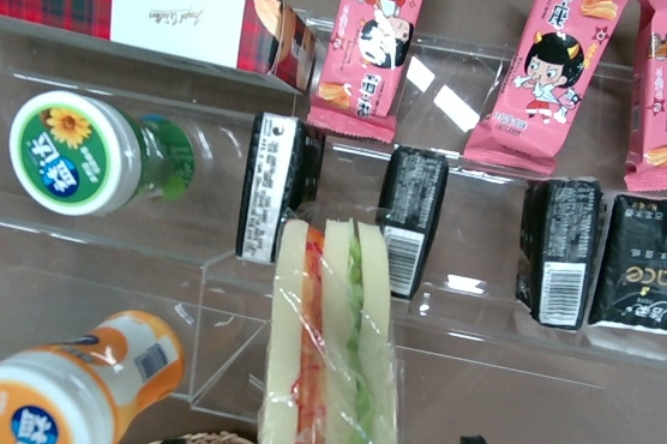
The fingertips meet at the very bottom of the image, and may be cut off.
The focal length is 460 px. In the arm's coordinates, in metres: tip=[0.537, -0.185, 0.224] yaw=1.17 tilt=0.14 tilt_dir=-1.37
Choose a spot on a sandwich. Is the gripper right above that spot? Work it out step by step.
Sandwich: at (330, 402)
Going straight down, the gripper lands at: (334, 423)
Error right in the image ≈ -0.002 m
Error up in the image ≈ 0.005 m
Image right, in the arm's axes = (cos(yaw), sin(yaw)) = (cos(1.17), sin(1.17)) = (0.390, 0.921)
Image up, in the arm's axes = (-sin(yaw), cos(yaw)) = (-0.921, 0.390)
Move = error right · image right + error up · image up = -0.002 · (0.390, 0.921) + 0.005 · (-0.921, 0.390) = (-0.005, 0.000) m
Target = tip + move = (0.537, -0.185) + (-0.005, 0.000) = (0.532, -0.185) m
Length of the move = √((-0.005)² + 0.000²) = 0.005 m
Lined up (within 0.02 m)? 0.005 < 0.02, so yes
